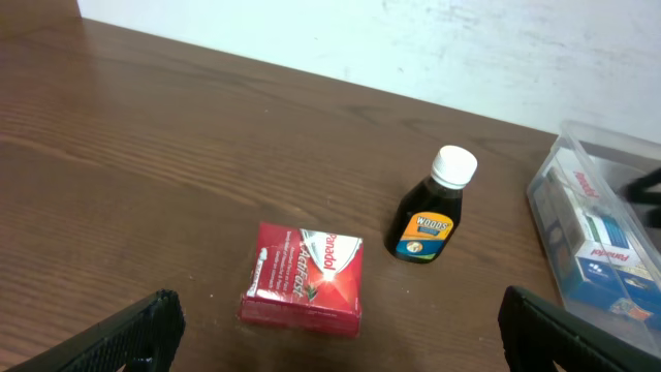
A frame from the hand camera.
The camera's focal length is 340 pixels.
If you swept your gaze across the photo from one side edge to the other, which edge, right or left, should you start from to reach the white cap located at x=455, y=161 as late as possible?
left
If you had to point to where the white cap located at x=455, y=161 is, would you point right or left of centre?
right
